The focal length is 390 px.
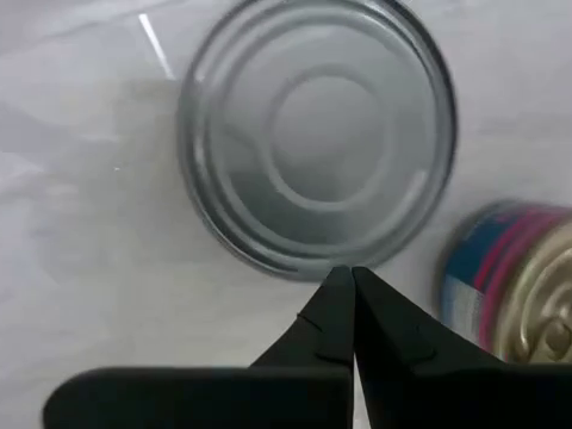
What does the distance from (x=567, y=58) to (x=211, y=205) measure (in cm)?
17.2

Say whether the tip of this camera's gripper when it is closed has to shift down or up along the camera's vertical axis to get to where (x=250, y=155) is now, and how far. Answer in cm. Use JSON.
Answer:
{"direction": "up", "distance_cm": 4.2}

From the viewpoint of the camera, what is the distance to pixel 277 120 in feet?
0.47

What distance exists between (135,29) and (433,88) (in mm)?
111

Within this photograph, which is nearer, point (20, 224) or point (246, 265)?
point (20, 224)

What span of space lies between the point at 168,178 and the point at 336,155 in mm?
63

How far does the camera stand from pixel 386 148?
15.5cm

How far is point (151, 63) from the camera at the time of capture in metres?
0.12

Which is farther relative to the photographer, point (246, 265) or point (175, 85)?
point (246, 265)

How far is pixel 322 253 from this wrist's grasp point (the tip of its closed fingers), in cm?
4.7

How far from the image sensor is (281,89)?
140 millimetres

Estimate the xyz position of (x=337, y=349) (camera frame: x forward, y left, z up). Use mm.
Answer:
(60, -8, -21)

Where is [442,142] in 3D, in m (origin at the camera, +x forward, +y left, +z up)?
(0.160, -0.067, 0.031)

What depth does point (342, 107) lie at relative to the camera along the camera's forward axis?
148mm

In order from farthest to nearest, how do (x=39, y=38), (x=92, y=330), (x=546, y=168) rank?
(x=546, y=168), (x=92, y=330), (x=39, y=38)

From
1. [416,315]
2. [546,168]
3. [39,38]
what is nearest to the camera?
[416,315]

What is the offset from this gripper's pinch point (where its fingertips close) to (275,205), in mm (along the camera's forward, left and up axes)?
(40, 21, 24)

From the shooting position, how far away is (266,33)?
5.23 inches

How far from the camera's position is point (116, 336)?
142 millimetres

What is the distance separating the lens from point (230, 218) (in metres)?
0.14

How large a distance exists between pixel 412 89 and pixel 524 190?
7.9cm

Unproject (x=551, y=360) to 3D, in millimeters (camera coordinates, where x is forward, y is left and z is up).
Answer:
(146, -106, -59)

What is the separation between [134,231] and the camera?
13.5 centimetres

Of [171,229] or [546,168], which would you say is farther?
[546,168]

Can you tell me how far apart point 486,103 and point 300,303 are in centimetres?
11.7

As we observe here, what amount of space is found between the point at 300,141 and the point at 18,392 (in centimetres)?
13.3

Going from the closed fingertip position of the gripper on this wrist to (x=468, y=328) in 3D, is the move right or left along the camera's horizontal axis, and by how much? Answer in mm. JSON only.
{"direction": "right", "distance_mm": 56}
